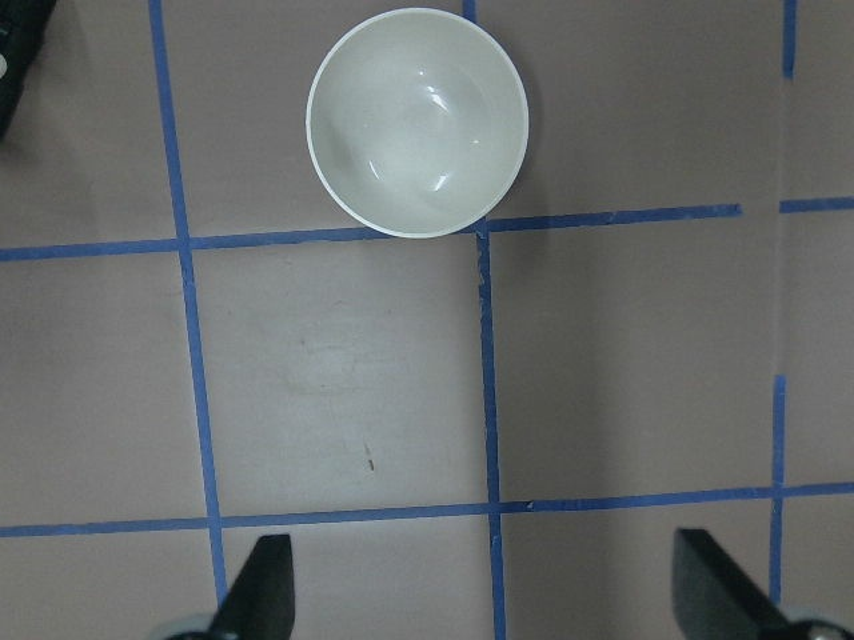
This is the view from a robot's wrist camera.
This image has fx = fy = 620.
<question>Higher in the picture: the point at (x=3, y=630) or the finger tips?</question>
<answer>The finger tips</answer>
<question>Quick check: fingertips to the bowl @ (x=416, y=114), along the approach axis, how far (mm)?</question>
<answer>343 millimeters</answer>
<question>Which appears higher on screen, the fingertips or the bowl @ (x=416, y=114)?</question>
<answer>The bowl @ (x=416, y=114)</answer>
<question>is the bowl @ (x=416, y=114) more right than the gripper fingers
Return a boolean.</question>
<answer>False</answer>
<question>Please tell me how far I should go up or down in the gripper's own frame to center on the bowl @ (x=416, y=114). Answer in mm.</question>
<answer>182 millimeters up</answer>
